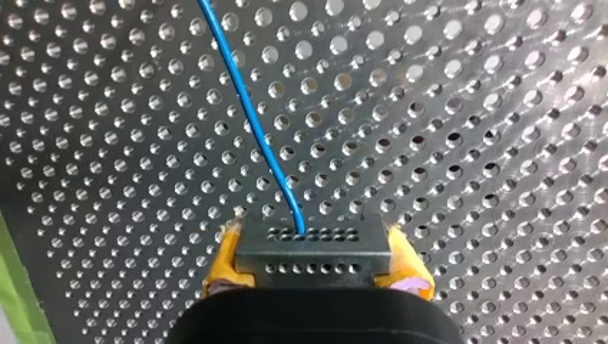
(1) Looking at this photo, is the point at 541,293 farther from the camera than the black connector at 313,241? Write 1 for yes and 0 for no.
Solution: 1
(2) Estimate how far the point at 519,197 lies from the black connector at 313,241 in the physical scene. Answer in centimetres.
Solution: 18.0 centimetres
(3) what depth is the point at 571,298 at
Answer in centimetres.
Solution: 27.8 centimetres
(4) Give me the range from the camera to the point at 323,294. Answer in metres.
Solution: 0.097 metres
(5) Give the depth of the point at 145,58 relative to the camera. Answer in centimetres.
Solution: 26.4 centimetres
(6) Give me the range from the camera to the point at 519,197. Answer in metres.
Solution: 0.256 metres
